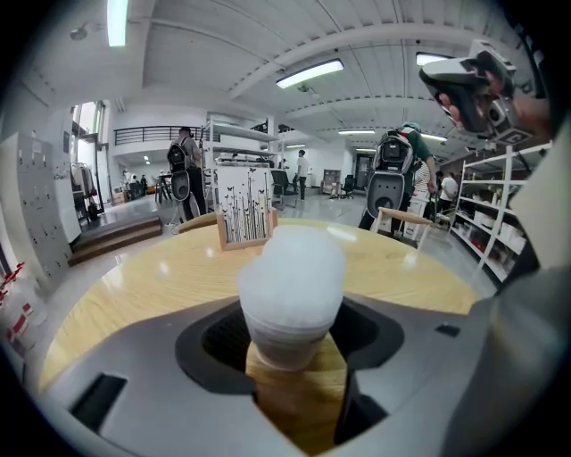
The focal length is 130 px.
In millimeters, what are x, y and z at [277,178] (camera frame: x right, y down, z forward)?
(-276, -1253, 3283)

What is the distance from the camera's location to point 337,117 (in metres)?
3.36

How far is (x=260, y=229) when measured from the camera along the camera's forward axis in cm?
23.5

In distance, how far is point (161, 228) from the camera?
194.3 cm

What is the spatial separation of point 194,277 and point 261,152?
139.68 inches

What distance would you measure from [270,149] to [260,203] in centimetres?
410.2

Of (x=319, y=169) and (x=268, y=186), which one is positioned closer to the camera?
(x=268, y=186)

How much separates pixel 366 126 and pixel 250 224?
5652mm

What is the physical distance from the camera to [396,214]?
0.90 m

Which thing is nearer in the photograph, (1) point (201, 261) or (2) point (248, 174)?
(1) point (201, 261)

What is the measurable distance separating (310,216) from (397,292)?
9.415ft

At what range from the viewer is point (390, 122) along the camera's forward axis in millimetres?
2913

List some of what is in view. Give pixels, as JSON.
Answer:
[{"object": "swab container", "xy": [291, 286]}]

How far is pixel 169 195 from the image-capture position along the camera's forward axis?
3084 mm

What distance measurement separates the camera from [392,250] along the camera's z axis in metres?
0.24

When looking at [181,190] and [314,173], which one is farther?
[314,173]

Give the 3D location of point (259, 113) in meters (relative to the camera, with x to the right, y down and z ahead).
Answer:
(-0.815, -3.254, 3.100)

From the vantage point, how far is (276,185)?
329.0 cm
